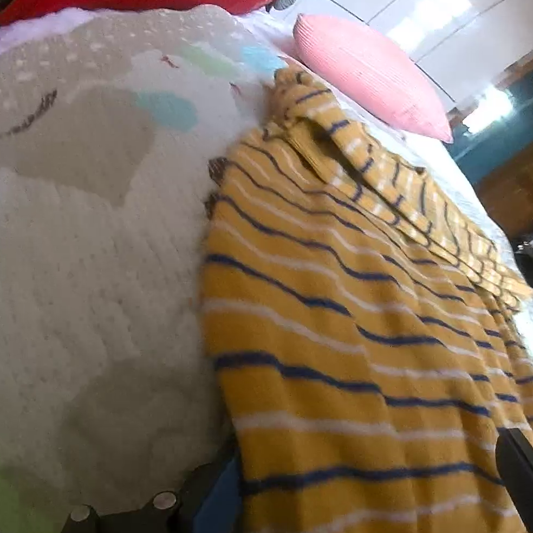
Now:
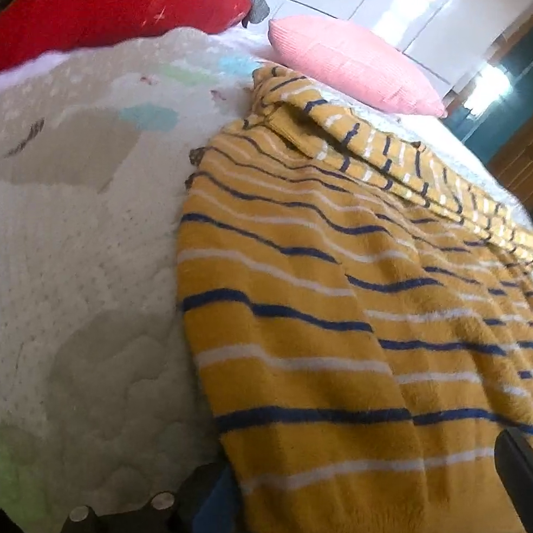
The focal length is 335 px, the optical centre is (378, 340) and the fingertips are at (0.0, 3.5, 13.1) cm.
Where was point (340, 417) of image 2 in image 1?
[350, 473]
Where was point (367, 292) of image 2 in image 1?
[373, 345]
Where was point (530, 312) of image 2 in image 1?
[509, 362]
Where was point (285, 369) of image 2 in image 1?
[309, 433]
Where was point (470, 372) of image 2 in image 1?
[457, 429]
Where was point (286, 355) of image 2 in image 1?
[310, 418]
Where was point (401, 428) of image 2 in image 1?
[401, 485]
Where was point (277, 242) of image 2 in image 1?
[298, 291]
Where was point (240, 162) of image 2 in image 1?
[260, 183]
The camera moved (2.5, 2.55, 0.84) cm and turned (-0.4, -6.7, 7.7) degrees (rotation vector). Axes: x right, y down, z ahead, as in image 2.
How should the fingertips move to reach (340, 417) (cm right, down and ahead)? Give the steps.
Match in image 1: (350, 473)
Lens distortion: small
With the camera's turn undone = (350, 473) rotated by (0.4, 6.7, -7.7) degrees = (407, 470)
Parallax in x = 407 - 340 = 67 px
Pixels from centre = 407 - 378 = 29 px
Depth = (focal length * move right - pixels from centre * move ahead) / parallax = (335 * 2.5 - 29 * 0.84) / 67 = (837.5 - 24.36) / 67 = 813.14 / 67 = 12.1 cm
Right of the camera = (x - centre x) * depth / focal length = (340 - 378) * 12.1 / 335 = -1.4 cm
Down from the camera = (y - centre y) * depth / focal length = (417 - 340) * 12.1 / 335 = 2.8 cm
Offset = (right, down, depth) - fingertips = (-1.4, 2.8, 12.1) - (0.0, 3.5, 13.1) = (-1.4, -0.7, -1.0) cm
Between the fingers? yes
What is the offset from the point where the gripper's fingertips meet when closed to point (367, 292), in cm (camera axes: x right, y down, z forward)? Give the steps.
Match in image 1: (373, 345)
Lens distortion: small
With the camera's turn undone = (373, 345) rotated by (0.4, 6.7, -7.7) degrees = (413, 341)
Parallax in y = 341 - 292 = 49 px
Pixels from centre = 341 - 340 = 1 px
Depth = (focal length * move down - pixels from centre * move ahead) / parallax = (335 * 2.55 - 1 * 0.84) / 49 = (854.25 - 0.84) / 49 = 853.41 / 49 = 17.4 cm
Right of the camera = (x - centre x) * depth / focal length = (367 - 378) * 17.4 / 335 = -0.6 cm
Down from the camera = (y - centre y) * depth / focal length = (292 - 340) * 17.4 / 335 = -2.5 cm
Offset = (right, down, depth) - fingertips = (-0.6, -2.5, 17.4) - (0.0, 3.5, 13.1) = (-0.6, -6.0, 4.3) cm
Between the fingers? no
